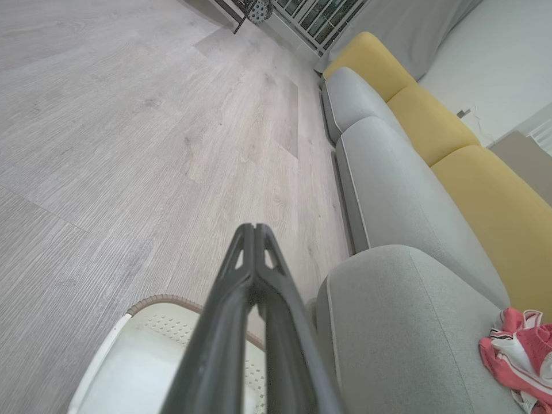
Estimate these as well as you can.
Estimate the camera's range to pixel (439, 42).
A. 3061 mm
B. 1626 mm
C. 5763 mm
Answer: A.
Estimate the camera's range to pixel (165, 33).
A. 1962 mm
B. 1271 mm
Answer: B.
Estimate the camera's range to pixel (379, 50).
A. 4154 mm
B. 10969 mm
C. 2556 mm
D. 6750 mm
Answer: C.
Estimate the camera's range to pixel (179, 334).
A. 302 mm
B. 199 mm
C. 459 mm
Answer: C.
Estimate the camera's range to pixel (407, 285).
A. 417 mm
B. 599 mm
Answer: B.
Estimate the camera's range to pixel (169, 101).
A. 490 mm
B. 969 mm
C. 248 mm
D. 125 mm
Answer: B.
